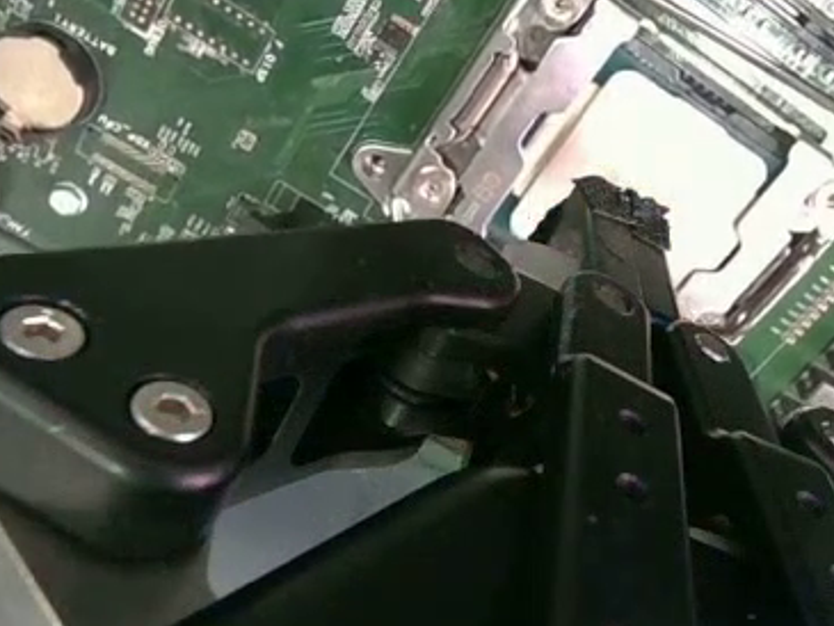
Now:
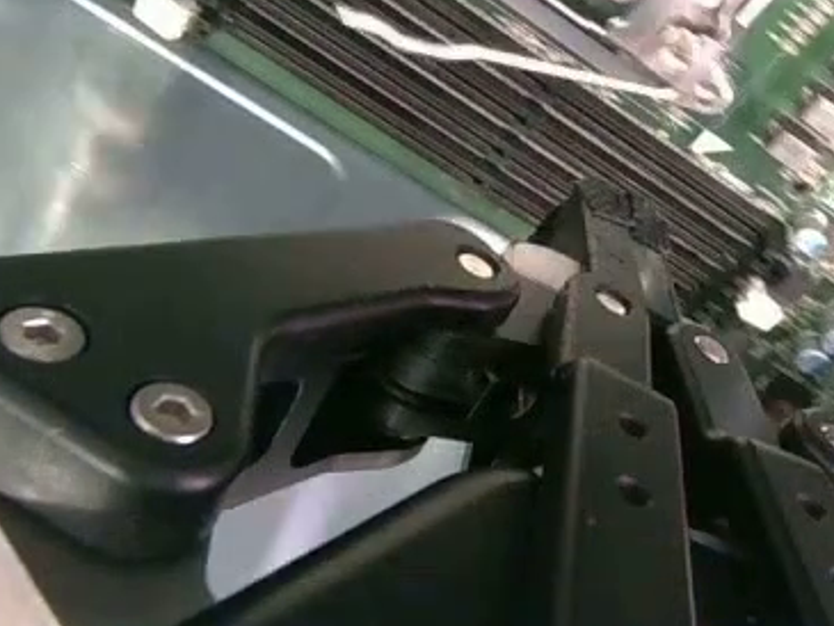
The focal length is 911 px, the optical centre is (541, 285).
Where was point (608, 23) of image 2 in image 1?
hidden
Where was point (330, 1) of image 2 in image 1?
hidden
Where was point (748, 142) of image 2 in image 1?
hidden
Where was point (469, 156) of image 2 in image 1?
hidden
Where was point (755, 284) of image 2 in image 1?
hidden
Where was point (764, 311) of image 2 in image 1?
hidden
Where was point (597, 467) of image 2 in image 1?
on the gripper
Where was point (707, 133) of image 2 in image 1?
hidden
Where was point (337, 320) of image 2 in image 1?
on the gripper
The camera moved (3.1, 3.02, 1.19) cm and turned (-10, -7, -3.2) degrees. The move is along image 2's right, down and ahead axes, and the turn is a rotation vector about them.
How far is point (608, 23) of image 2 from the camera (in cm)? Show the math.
In image 1: hidden, so can't triangulate
Estimated depth ~ 18.8 cm
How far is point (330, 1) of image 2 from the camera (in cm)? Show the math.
In image 1: hidden, so can't triangulate
Estimated depth ~ 19.7 cm
